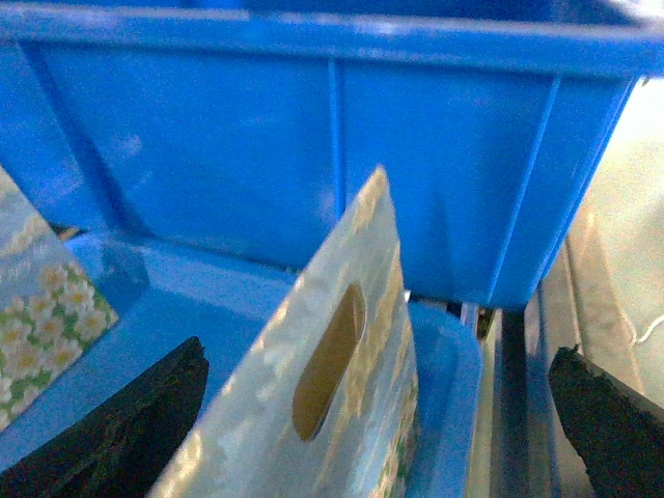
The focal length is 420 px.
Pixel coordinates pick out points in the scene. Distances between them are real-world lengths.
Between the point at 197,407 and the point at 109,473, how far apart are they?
3.0cm

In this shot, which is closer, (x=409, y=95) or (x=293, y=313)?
(x=293, y=313)

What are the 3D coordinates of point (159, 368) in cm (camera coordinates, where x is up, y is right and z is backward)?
(-2.2, -3.7, -8.5)

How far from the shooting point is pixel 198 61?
0.687ft

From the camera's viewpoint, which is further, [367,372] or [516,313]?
[516,313]

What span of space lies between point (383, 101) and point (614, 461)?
162mm

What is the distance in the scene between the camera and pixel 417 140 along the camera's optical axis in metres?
0.202

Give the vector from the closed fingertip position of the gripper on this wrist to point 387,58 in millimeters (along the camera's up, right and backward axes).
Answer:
(107, 11, -73)

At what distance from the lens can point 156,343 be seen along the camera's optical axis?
27.1 centimetres

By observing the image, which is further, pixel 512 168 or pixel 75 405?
pixel 75 405

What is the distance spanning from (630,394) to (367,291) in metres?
0.062

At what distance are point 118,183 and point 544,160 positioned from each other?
27.1 cm

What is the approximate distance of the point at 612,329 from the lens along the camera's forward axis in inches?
9.92

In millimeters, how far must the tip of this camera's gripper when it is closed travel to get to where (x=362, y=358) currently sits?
16

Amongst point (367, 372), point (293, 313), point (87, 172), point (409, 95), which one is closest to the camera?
point (293, 313)

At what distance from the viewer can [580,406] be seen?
88 millimetres

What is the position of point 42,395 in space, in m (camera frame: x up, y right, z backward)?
(-0.081, -0.177, -0.246)

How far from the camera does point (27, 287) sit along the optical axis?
237 millimetres

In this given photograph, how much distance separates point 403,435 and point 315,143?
5.78 inches

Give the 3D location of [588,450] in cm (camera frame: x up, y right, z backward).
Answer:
(-4.0, 5.2, -8.7)

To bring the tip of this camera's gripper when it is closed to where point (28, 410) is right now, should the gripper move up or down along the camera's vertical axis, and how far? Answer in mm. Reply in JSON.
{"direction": "down", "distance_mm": 65}

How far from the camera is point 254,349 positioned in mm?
76

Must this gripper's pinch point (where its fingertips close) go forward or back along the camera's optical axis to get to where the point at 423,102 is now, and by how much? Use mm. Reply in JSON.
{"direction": "forward", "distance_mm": 87}

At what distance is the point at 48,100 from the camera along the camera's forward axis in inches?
10.14

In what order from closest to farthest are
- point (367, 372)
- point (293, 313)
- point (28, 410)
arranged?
point (293, 313), point (367, 372), point (28, 410)

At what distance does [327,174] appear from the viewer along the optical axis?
0.755 ft

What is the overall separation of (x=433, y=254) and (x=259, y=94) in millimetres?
130
